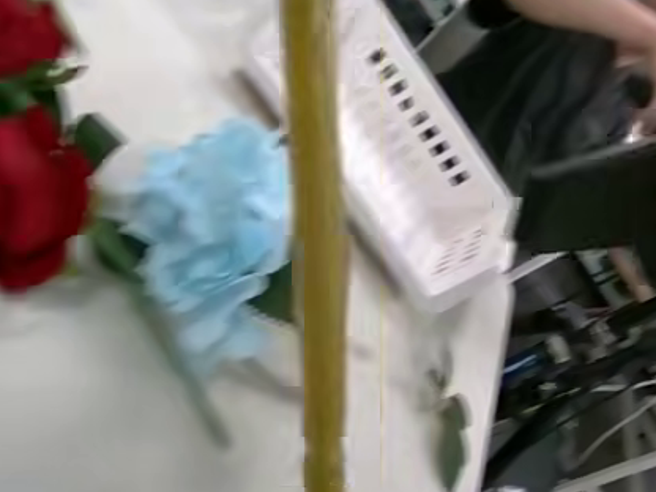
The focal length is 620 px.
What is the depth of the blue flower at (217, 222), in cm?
39.9
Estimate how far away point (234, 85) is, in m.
0.625
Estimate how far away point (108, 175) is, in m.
0.425
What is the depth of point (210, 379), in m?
0.407
